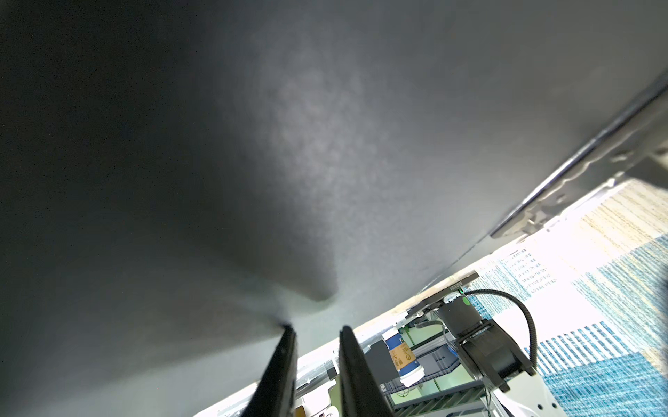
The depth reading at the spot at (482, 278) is 27.1 inches.
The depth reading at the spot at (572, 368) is 21.3 inches.
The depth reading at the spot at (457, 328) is 16.4 inches.
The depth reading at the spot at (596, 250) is 19.8 inches.
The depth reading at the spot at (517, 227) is 5.2 inches.
